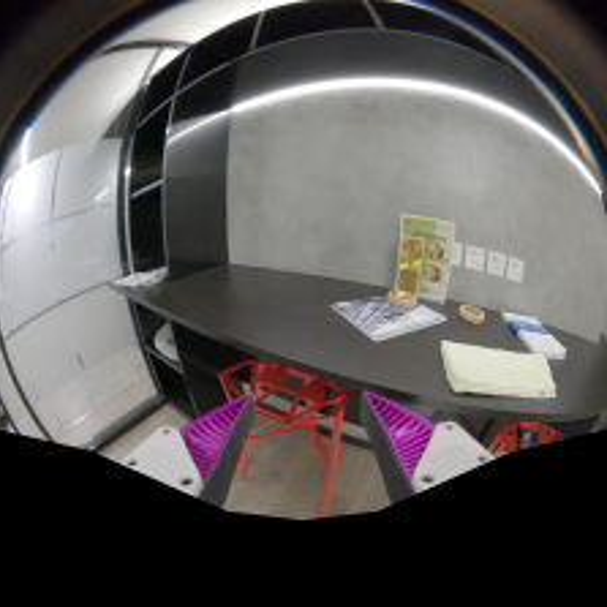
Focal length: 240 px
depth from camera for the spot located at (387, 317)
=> Its depth is about 25.9in.
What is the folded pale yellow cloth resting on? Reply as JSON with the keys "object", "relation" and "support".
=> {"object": "folded pale yellow cloth", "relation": "on", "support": "dark desk"}
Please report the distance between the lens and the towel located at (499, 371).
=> About 14.9in from the camera.
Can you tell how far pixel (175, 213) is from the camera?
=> It's about 36.2in away.
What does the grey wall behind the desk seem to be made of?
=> It looks like concrete or a concrete-style plaster finish.
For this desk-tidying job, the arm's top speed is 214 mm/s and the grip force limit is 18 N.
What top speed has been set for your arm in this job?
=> My arm's top speed is set to 214 mm/s.
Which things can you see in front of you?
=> I can see a dark desk, red seats, a magazine, an upright leaflet, a folded pale yellow cloth, a blue and white item, small round tan objects, wall plates and dark shelving.
